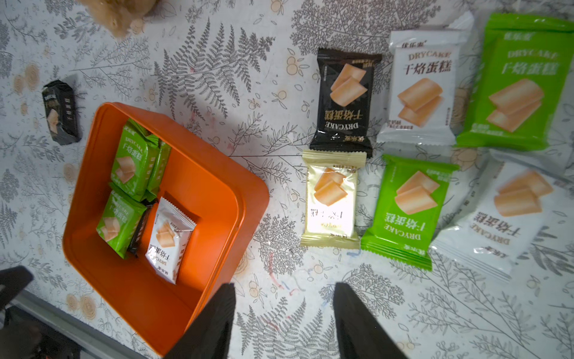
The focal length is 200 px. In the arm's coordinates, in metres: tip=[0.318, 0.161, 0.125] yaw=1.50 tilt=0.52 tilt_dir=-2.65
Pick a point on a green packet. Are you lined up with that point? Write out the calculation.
Green packet: at (399, 234)
Where the gripper would land: (315, 234)
Offset right in the picture ≈ 0.068 m
Offset up in the picture ≈ 0.008 m
Picture right, in the arm's axes = (cos(yaw), sin(yaw)) = (cos(1.50), sin(1.50)) = (0.071, 0.997)
Picture up, in the arm's axes = (-sin(yaw), cos(yaw)) = (-0.997, 0.071)
Move = offset right × picture right + offset up × picture up = 0.068 × (0.071, 0.997) + 0.008 × (-0.997, 0.071) = (-0.003, 0.068) m
Target = tip + move = (0.318, 0.161) + (-0.003, 0.068) = (0.315, 0.229) m
Distance to move = √((-0.003)² + 0.068²) = 0.068 m
Lined up (within 0.02 m)? 0.068 ≥ 0.02, so no
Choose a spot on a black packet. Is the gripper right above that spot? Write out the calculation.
Black packet: at (341, 121)
Where the gripper would land: (315, 234)
Offset right in the picture ≈ 0.021 m
Offset up in the picture ≈ 0.095 m
Picture right, in the arm's axes = (cos(yaw), sin(yaw)) = (cos(1.50), sin(1.50)) = (0.071, 0.997)
Picture up, in the arm's axes = (-sin(yaw), cos(yaw)) = (-0.997, 0.071)
Move = offset right × picture right + offset up × picture up = 0.021 × (0.071, 0.997) + 0.095 × (-0.997, 0.071) = (-0.093, 0.028) m
Target = tip + move = (0.318, 0.161) + (-0.093, 0.028) = (0.225, 0.189) m
Distance to move = √((-0.093)² + 0.028²) = 0.097 m
Lined up (within 0.02 m)? 0.097 ≥ 0.02, so no
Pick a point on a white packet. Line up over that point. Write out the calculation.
White packet: at (174, 226)
Where the gripper would land: (315, 234)
Offset right in the picture ≈ -0.161 m
Offset up in the picture ≈ -0.003 m
Picture right, in the arm's axes = (cos(yaw), sin(yaw)) = (cos(1.50), sin(1.50)) = (0.071, 0.997)
Picture up, in the arm's axes = (-sin(yaw), cos(yaw)) = (-0.997, 0.071)
Move = offset right × picture right + offset up × picture up = -0.161 × (0.071, 0.997) + (-0.003) × (-0.997, 0.071) = (-0.008, -0.161) m
Target = tip + move = (0.318, 0.161) + (-0.008, -0.161) = (0.310, 0.000) m
Distance to move = √((-0.008)² + (-0.161)²) = 0.161 m
Lined up before moving (within 0.02 m)? 0.161 ≥ 0.02, so no
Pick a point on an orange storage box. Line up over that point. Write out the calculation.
Orange storage box: at (212, 188)
Where the gripper would land: (315, 234)
Offset right in the picture ≈ -0.122 m
Offset up in the picture ≈ 0.036 m
Picture right, in the arm's axes = (cos(yaw), sin(yaw)) = (cos(1.50), sin(1.50)) = (0.071, 0.997)
Picture up, in the arm's axes = (-sin(yaw), cos(yaw)) = (-0.997, 0.071)
Move = offset right × picture right + offset up × picture up = -0.122 × (0.071, 0.997) + 0.036 × (-0.997, 0.071) = (-0.045, -0.119) m
Target = tip + move = (0.318, 0.161) + (-0.045, -0.119) = (0.273, 0.042) m
Distance to move = √((-0.045)² + (-0.119)²) = 0.127 m
Lined up before moving (within 0.02 m)? 0.127 ≥ 0.02, so no
